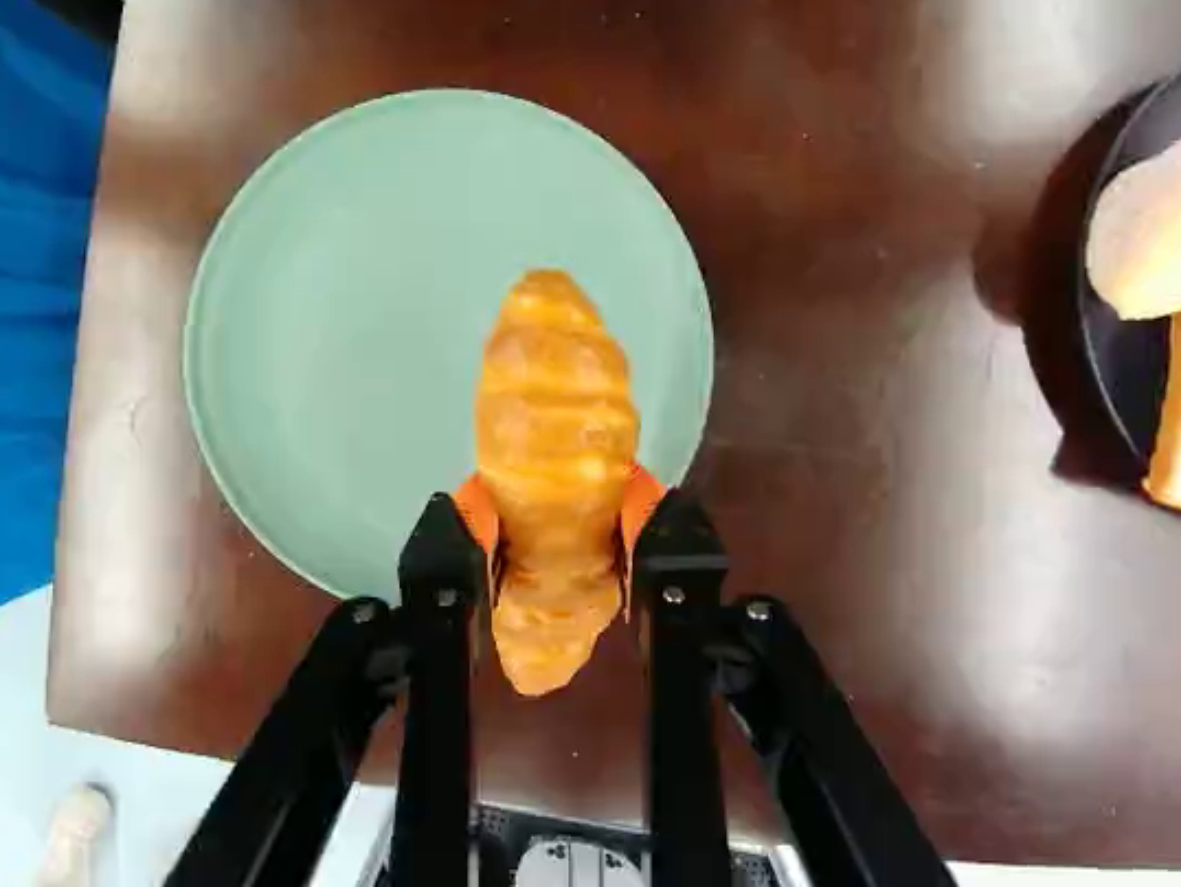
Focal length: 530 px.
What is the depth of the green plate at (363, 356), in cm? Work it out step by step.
Physical span ≈ 25.6 cm
Opposite edges: (194, 427), (676, 226)
Apparent span = √((676 − 194)² + (427 − 226)²) = 522 px
Depth = focal length × physical span / apparent span = 530 × 25.6 / 522 = 26.0 cm
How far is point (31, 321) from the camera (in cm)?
72.9
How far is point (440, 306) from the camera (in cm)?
26.6
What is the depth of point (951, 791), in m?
0.269
